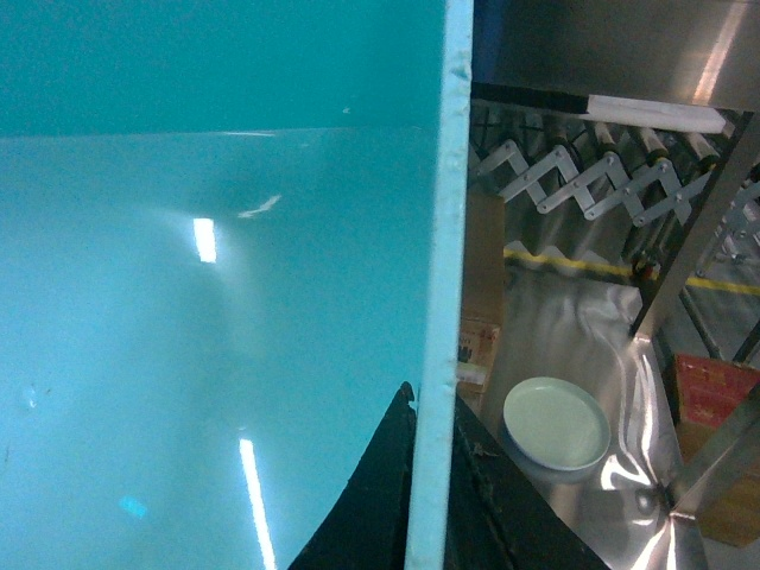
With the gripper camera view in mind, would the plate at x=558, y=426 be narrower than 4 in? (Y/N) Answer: N.
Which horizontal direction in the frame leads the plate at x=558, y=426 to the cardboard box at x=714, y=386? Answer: Right.
